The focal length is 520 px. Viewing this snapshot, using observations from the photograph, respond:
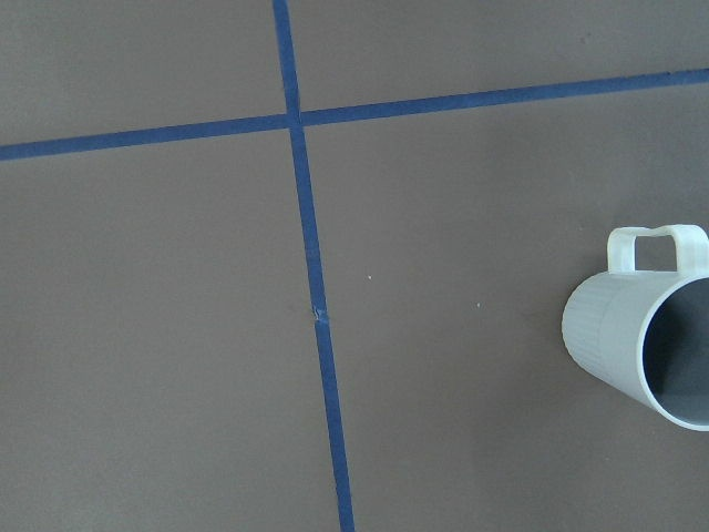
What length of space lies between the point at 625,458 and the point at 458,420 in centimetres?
12.5

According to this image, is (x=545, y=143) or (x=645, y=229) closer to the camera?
(x=645, y=229)

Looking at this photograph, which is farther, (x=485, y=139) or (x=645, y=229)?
(x=485, y=139)

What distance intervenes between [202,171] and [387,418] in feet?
0.694

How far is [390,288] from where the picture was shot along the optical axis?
356 mm

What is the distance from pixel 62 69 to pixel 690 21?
43.2 cm

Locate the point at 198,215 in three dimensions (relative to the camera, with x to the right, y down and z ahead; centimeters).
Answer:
(-10.5, -3.6, 34.8)

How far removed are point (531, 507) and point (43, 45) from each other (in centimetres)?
46.0

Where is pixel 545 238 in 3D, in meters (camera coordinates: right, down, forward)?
(0.133, -0.021, 0.360)

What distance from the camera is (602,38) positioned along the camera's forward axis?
1.169 feet

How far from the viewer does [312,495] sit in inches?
14.13

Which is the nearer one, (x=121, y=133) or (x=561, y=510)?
(x=121, y=133)

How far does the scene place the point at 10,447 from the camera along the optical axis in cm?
34.8

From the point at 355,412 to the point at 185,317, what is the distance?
0.438ft

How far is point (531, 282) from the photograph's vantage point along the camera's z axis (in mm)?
360

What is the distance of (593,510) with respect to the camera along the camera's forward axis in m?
0.369

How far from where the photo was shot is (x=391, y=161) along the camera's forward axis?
35.2 centimetres

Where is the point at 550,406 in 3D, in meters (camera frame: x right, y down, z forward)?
(0.138, 0.097, 0.364)

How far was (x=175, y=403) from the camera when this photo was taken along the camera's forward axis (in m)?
0.352

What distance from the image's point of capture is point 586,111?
0.357 metres

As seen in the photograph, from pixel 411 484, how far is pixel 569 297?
17.2 cm
